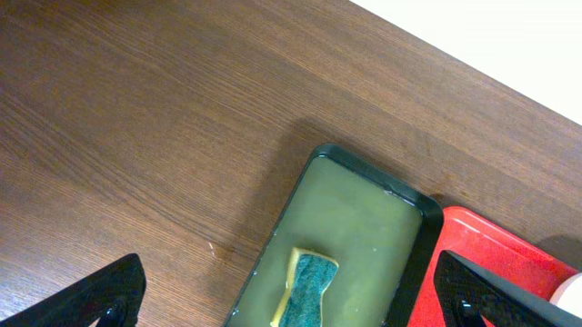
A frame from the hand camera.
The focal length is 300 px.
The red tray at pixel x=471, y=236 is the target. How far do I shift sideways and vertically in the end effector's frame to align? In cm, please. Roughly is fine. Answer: right 25 / down 20
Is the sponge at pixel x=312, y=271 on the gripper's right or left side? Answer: right
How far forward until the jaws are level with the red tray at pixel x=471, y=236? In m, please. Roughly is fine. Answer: 0.25
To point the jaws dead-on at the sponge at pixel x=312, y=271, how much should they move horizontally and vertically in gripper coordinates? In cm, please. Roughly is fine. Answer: right 2 / down 19
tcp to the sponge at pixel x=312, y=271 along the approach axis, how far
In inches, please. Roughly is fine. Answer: 7
